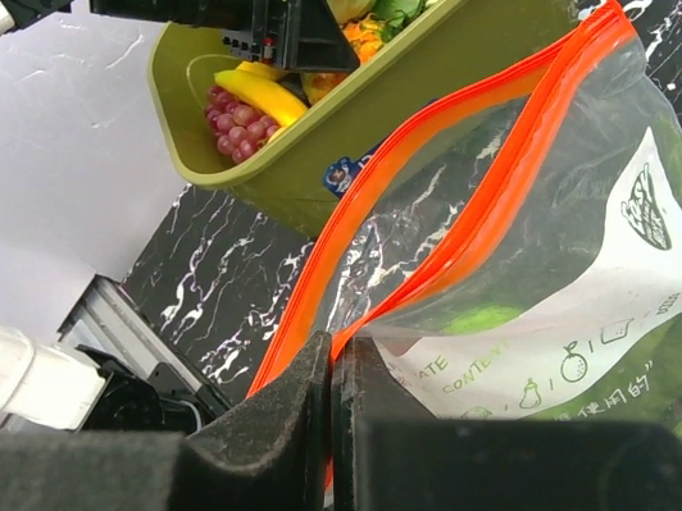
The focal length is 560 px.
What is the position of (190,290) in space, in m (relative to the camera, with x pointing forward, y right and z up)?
(0.671, -0.179, -0.042)

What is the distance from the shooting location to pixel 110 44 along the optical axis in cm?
66.8

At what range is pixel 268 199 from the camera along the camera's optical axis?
467mm

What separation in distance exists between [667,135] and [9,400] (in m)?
0.448

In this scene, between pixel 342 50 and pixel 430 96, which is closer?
pixel 430 96

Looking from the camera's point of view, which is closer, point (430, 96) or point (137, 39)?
point (430, 96)

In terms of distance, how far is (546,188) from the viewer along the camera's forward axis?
146 millimetres

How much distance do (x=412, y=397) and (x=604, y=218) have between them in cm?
8.9

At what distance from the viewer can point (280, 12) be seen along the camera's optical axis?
1.432 ft

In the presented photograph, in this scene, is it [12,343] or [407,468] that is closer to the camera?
[407,468]

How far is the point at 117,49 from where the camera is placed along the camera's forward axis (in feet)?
2.208

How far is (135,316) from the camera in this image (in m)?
0.708

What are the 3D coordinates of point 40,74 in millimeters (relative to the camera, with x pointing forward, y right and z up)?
(632, -331, 199)

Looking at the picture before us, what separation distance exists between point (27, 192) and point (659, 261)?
699 mm

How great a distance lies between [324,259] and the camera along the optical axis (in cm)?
21.0

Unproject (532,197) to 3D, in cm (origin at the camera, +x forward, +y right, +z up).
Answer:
(14.3, 5.0, 1.5)

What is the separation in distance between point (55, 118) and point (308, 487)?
0.682 meters

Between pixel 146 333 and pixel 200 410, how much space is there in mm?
156

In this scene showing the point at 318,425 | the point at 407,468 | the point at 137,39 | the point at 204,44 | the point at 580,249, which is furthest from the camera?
the point at 137,39

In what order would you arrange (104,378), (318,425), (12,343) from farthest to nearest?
(104,378)
(12,343)
(318,425)

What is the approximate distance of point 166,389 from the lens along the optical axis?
0.626 meters

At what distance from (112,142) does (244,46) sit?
1.086 feet

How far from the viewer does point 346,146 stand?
17.67 inches
